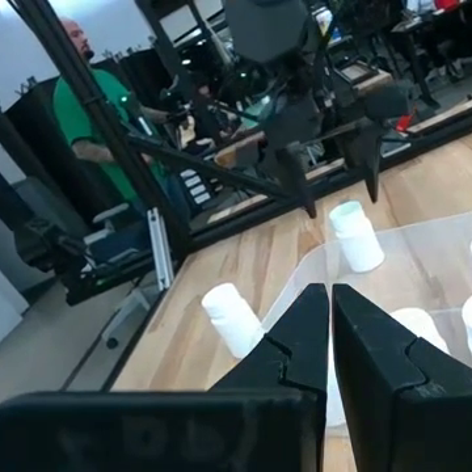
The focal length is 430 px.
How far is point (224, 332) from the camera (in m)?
0.421
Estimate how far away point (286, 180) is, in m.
0.443
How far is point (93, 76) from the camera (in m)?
0.693
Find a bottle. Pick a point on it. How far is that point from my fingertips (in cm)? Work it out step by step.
Where the fingertips would meet: at (337, 306), depth ≈ 10.9 cm
Bottle: at (236, 321), depth ≈ 41.7 cm
Forward = object depth - fingertip depth = 41.7 - 10.9 = 30.8 cm
Right of the fingertips ≈ -6.8 cm
Down from the fingertips ≈ 6.7 cm
Straight-line distance = √(forward² + right² + down²) = √(30.8² + (-6.8)² + 6.7²) = 32.2 cm
